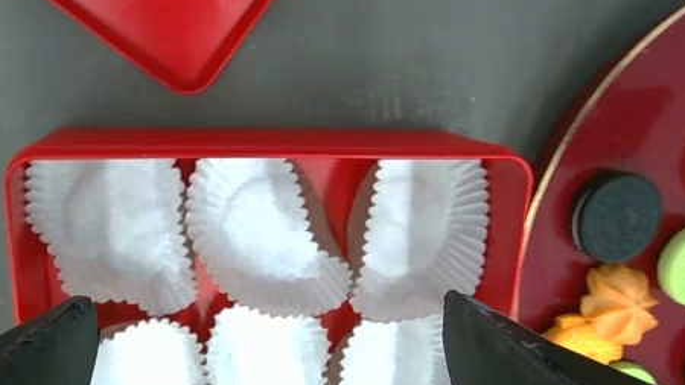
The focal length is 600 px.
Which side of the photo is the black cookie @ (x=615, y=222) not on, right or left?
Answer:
Left.
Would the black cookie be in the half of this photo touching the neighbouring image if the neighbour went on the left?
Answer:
No.
